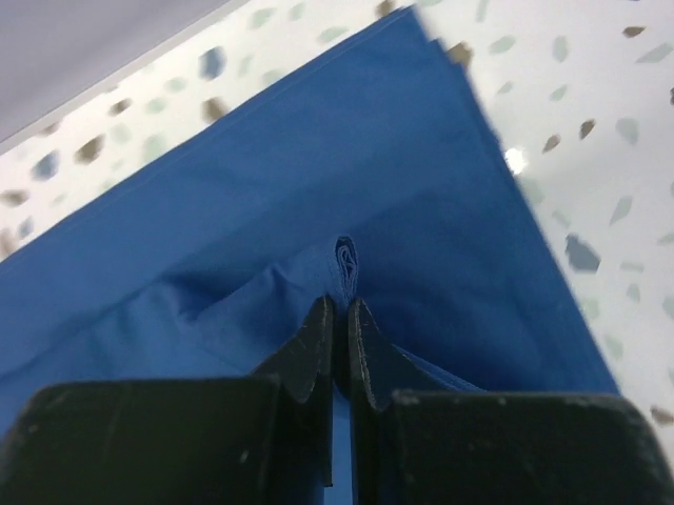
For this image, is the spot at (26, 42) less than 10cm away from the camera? no
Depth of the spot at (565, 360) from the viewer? 20.6cm
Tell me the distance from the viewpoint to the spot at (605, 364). 20.4cm
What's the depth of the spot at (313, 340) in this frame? 10.2cm
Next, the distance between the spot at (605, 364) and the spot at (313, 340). 17.4cm
